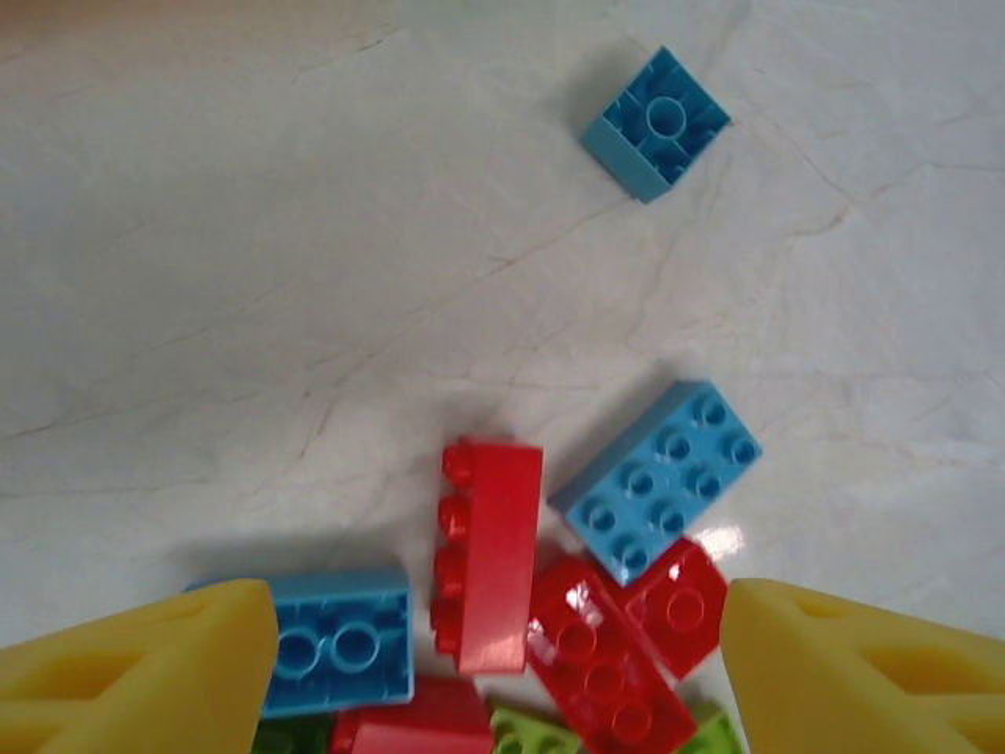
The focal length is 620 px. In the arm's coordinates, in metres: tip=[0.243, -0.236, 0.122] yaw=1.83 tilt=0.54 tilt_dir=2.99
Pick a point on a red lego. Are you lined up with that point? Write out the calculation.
Red lego: pixel (482, 569)
Where the gripper would land: (419, 504)
Error right in the image ~ 0.014 m
Error up in the image ~ -0.013 m
Image right, in the arm's axes = (cos(yaw), sin(yaw)) = (cos(1.83), sin(1.83)) = (-0.256, 0.967)
Image up, in the arm's axes = (-sin(yaw), cos(yaw)) = (-0.967, -0.256)
Move = error right * image right + error up * image up = 0.014 * (-0.256, 0.967) + (-0.013) * (-0.967, -0.256) = (0.009, 0.017) m
Goal = tip + move = (0.243, -0.236) + (0.009, 0.017) = (0.252, -0.219) m
Distance to move = sqrt(0.009**2 + 0.017**2) = 0.019 m
Lined up (within 0.02 m)? 0.019 < 0.02, so yes
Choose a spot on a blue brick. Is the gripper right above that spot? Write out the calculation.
Blue brick: pixel (661, 121)
Where the gripper would land: (419, 504)
Error right in the image ~ 0.074 m
Error up in the image ~ 0.119 m
Image right, in the arm's axes = (cos(yaw), sin(yaw)) = (cos(1.83), sin(1.83)) = (-0.256, 0.967)
Image up, in the arm's axes = (-sin(yaw), cos(yaw)) = (-0.967, -0.256)
Move = error right * image right + error up * image up = 0.074 * (-0.256, 0.967) + 0.119 * (-0.967, -0.256) = (-0.134, 0.041) m
Goal = tip + move = (0.243, -0.236) + (-0.134, 0.041) = (0.109, -0.195) m
Distance to move = sqrt((-0.134)**2 + 0.041**2) = 0.140 m
Lined up (within 0.02 m)? 0.140 >= 0.02, so no
